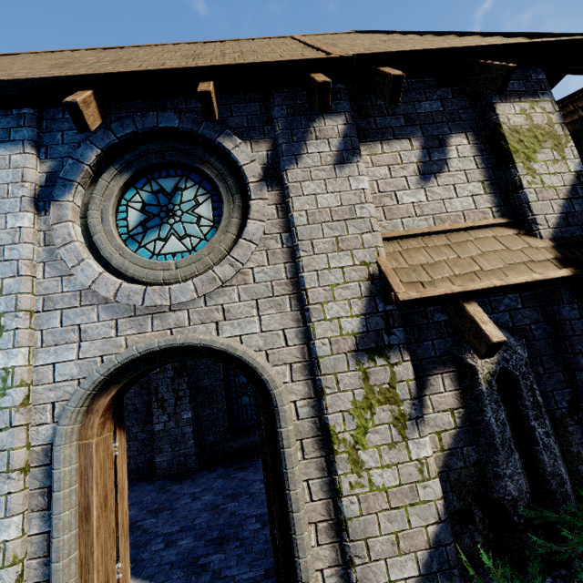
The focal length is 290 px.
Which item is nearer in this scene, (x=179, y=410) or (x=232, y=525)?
(x=232, y=525)

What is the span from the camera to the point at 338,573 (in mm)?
2715

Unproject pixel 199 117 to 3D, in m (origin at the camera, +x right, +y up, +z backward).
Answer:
(-1.17, 2.21, -3.69)

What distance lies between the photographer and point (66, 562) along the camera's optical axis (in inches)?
99.7

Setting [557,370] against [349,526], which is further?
[557,370]

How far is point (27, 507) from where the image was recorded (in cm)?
269

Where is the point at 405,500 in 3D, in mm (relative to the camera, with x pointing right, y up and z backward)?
(1092, -1996, -2783)

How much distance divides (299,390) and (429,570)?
6.43ft

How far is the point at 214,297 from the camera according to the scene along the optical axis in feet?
10.6

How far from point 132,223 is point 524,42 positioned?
543cm

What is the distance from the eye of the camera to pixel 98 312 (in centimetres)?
312

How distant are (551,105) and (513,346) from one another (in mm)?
3397

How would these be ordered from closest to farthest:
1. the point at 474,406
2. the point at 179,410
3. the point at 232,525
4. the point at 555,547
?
the point at 555,547 < the point at 474,406 < the point at 232,525 < the point at 179,410

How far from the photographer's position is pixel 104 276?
10.4ft

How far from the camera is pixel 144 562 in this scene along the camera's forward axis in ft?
13.7

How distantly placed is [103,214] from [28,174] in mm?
860

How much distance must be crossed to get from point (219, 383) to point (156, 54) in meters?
7.25

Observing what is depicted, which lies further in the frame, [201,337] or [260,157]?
[260,157]

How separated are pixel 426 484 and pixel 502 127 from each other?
441 cm

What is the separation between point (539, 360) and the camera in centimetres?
338

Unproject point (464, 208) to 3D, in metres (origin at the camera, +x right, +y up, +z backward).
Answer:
(2.23, 1.08, -3.77)

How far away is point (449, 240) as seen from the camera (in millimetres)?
3533

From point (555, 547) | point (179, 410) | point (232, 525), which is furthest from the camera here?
point (179, 410)
